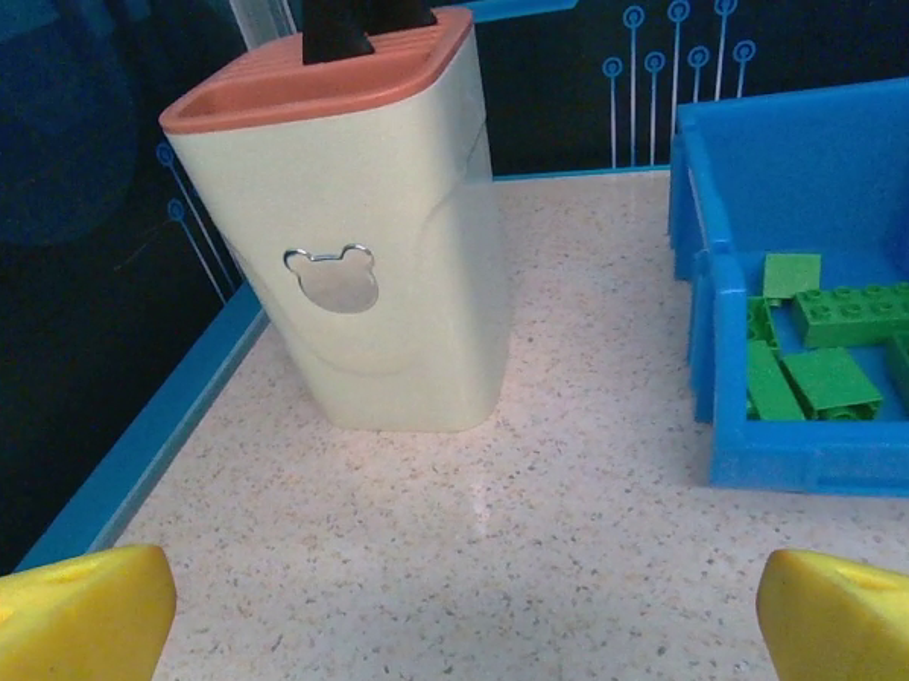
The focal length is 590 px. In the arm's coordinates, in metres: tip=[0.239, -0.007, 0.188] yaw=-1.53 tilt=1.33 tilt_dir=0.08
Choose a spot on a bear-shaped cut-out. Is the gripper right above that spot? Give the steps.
Bear-shaped cut-out: at (338, 281)
Going straight down, the gripper lands: below the picture
Offset right in the picture ≈ -0.073 m
Offset up in the picture ≈ 0.198 m
Picture right, in the arm's axes = (cos(yaw), sin(yaw)) = (cos(-1.53), sin(-1.53)) = (0.041, -0.999)
Picture up, in the arm's axes = (-sin(yaw), cos(yaw)) = (0.999, 0.041)
Move = offset right * picture right + offset up * picture up = -0.073 * (0.041, -0.999) + 0.198 * (0.999, 0.041) = (0.195, 0.081) m
New position = tip + move = (0.239, -0.007) + (0.195, 0.081) = (0.434, 0.074) m
Distance to move = sqrt(0.195^2 + 0.081^2) = 0.211 m
Lined up (within 0.02 m)? 0.211 >= 0.02, so no
